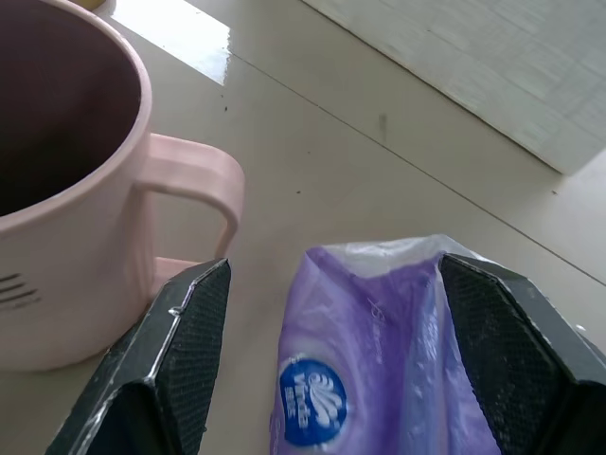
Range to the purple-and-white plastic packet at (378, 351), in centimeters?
14.6
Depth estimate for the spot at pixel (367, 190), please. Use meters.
0.230
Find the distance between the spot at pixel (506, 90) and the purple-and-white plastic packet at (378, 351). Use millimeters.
250
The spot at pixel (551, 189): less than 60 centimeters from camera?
Yes
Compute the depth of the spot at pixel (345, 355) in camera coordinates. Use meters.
0.142
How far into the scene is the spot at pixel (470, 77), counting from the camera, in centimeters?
29.8
